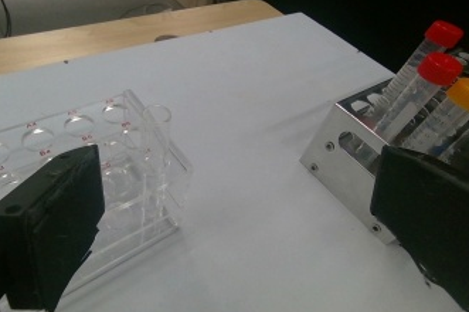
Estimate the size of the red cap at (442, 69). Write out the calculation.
Actual size ≈ 2.1 cm
Edges: (424, 58), (455, 78)
Apparent size = √((455 - 424)² + (78 - 58)²) = 37 px
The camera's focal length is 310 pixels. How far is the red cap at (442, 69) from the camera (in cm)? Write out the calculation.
Depth = focal length · actual size / apparent size = 310 · 2.1 / 37 = 17.6 cm
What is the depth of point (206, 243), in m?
0.227
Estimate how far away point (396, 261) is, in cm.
24.4
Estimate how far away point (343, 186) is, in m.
0.265
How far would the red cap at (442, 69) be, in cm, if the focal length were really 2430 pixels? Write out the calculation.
Depth = focal length · actual size / apparent size = 2430 · 2.1 / 37 = 137.9 cm
